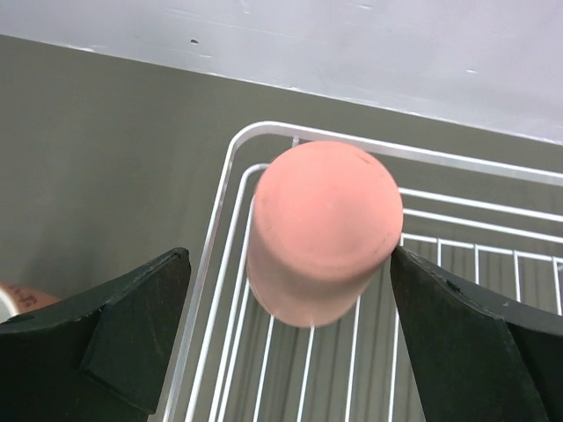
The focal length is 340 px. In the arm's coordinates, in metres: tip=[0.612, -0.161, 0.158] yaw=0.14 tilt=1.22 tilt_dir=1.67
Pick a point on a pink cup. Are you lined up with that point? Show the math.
Pink cup: pixel (321, 233)
Spot straight below the gripper: (288, 255)
Gap right in the picture: about 0.009 m
Gap up in the picture: about 0.002 m
Picture right, in the arm's axes = (cos(yaw), sin(yaw)) = (cos(0.14), sin(0.14)) = (0.990, 0.140)
Picture up, in the arm's axes = (-sin(yaw), cos(yaw)) = (-0.140, 0.990)
Move = gap right * picture right + gap up * picture up = 0.009 * (0.990, 0.140) + 0.002 * (-0.140, 0.990) = (0.009, 0.003) m
New position = tip + move = (0.612, -0.161) + (0.009, 0.003) = (0.621, -0.158) m
Length of the move = sqrt(0.009^2 + 0.003^2) = 0.009 m
Lined up (within 0.02 m)? 0.009 < 0.02, so yes
